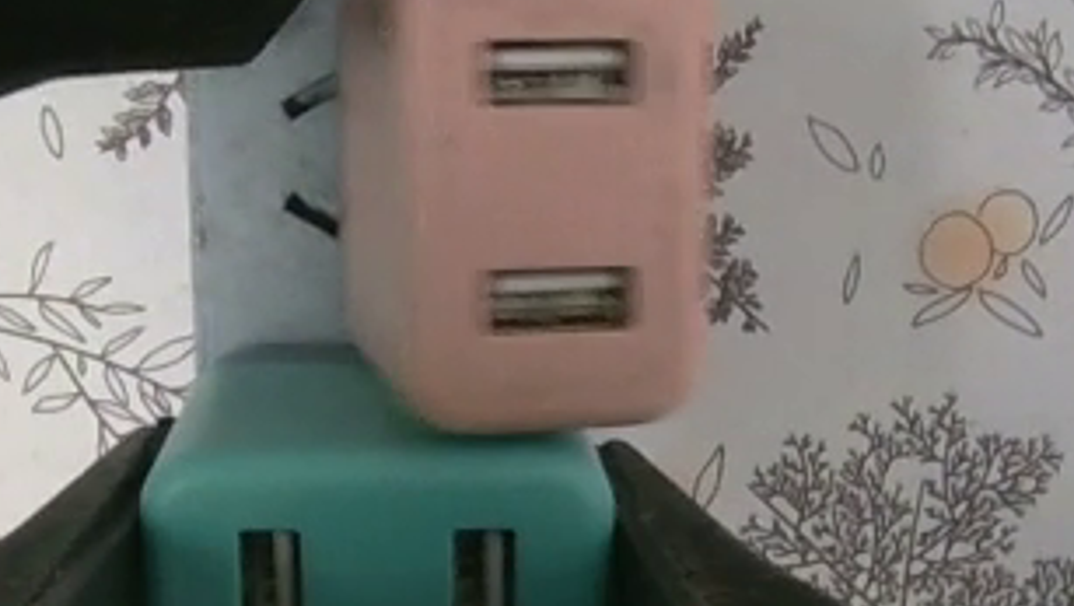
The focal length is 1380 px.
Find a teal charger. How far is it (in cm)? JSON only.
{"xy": [365, 572], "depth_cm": 11.5}
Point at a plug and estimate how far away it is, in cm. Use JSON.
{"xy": [519, 68], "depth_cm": 10.7}
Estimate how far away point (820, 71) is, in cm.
17.9
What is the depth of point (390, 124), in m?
0.112
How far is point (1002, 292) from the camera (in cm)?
18.4
